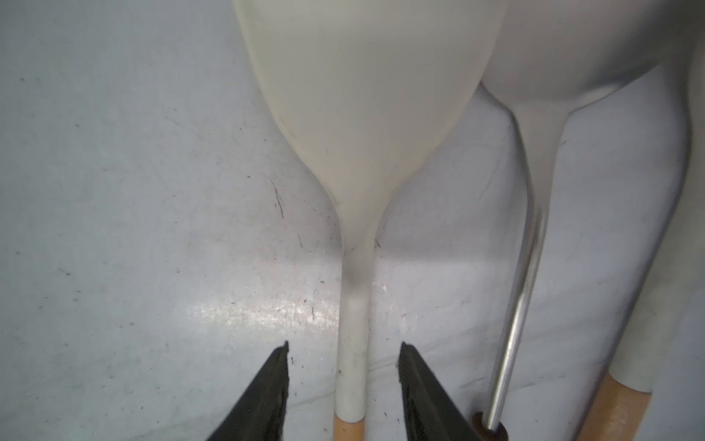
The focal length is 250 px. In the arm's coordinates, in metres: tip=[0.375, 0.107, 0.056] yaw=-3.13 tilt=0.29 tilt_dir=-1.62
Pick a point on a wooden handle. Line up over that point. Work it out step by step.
Wooden handle: pixel (620, 405)
Going straight down, the gripper lands at: (342, 314)
Offset right in the image ≈ 0.150 m
Offset up in the image ≈ -0.046 m
Image right, in the arm's axes = (cos(yaw), sin(yaw)) = (cos(-3.13), sin(-3.13)) = (-1.000, -0.012)
Image up, in the arm's axes = (-sin(yaw), cos(yaw)) = (0.012, -1.000)
Move = offset right · image right + offset up · image up = 0.150 · (-1.000, -0.012) + (-0.046) · (0.012, -1.000) = (-0.151, 0.044) m
Goal = tip + move = (0.375, 0.107) + (-0.151, 0.044) = (0.224, 0.151) m
Length of the move = √((-0.151)² + 0.044²) = 0.157 m
Lined up before moving (within 0.02 m)? 0.157 ≥ 0.02, so no
